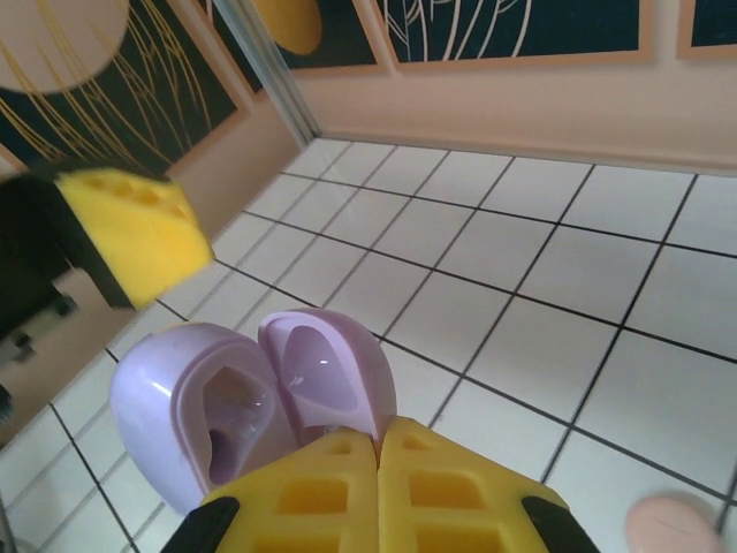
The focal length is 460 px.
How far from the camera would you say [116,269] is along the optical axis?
161mm

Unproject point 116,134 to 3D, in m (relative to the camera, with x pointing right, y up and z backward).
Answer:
(-0.376, 0.220, -0.674)

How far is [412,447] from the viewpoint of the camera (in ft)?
0.263

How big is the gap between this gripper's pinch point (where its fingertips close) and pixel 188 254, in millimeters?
102

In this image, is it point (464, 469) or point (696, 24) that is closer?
point (464, 469)

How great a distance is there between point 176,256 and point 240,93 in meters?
0.726

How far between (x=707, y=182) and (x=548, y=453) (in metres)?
0.315

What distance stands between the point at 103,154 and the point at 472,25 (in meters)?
0.545

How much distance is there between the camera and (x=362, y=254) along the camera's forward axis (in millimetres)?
581

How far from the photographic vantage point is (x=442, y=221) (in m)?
0.559

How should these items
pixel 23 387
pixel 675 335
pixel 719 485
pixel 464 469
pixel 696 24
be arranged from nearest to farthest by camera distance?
pixel 464 469 < pixel 719 485 < pixel 675 335 < pixel 696 24 < pixel 23 387

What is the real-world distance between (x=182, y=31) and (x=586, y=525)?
31.74 inches

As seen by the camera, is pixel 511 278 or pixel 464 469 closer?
pixel 464 469

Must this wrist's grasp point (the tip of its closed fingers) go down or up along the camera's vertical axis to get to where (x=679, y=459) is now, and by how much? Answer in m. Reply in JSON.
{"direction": "down", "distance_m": 0.088}

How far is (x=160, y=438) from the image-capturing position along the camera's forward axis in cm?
7.2

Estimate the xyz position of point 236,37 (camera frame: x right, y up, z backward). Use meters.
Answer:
(-0.220, 0.408, -0.756)

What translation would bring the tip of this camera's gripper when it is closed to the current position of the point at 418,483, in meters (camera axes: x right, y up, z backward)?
(0.006, 0.003, 0.023)

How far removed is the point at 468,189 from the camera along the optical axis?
580mm

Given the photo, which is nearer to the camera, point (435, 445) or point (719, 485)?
point (435, 445)

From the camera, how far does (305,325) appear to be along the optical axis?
0.077m

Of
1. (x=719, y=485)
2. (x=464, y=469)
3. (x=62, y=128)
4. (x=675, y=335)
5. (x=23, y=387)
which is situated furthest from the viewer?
(x=23, y=387)

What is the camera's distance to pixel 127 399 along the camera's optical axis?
0.074m

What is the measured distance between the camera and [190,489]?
0.248 feet

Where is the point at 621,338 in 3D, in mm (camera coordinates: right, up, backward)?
(212, -48, -379)

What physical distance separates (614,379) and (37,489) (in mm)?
644

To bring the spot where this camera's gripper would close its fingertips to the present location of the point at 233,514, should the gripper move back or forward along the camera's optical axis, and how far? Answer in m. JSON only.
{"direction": "back", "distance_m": 0.033}

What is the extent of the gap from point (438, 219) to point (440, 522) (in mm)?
525
